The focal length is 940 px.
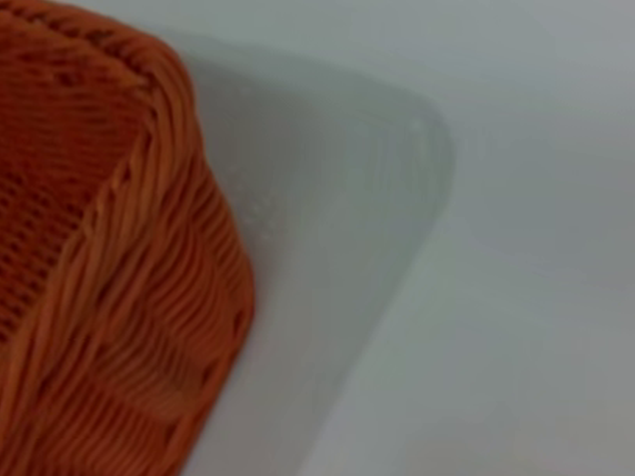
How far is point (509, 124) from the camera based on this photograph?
0.302 metres

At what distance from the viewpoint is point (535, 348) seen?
267mm

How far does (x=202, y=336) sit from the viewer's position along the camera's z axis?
0.284 meters

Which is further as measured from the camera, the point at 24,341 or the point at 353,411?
the point at 353,411

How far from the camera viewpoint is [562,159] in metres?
0.287

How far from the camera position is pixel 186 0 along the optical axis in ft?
1.342

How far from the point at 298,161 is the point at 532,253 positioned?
0.317 ft

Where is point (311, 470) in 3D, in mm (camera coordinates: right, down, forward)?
(-2, 70, 286)

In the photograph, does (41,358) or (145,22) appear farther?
(145,22)

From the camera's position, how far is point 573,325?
0.265 meters

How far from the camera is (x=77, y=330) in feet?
0.735

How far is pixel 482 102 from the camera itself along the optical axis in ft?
1.018

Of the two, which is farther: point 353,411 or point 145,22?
point 145,22

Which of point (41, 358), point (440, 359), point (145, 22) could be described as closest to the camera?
point (41, 358)

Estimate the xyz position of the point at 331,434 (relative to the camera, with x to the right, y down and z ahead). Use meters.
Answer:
(0.004, 0.059, 0.287)

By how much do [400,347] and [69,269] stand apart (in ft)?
0.360

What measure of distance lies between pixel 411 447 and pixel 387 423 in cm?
1.0

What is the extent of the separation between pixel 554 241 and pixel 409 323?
4.9 cm

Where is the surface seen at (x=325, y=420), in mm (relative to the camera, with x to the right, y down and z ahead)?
(2, 56, 290)

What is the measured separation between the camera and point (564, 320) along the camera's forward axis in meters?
0.267

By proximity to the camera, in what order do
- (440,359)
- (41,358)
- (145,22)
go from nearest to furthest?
(41,358)
(440,359)
(145,22)

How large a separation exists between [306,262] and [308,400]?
1.88 inches
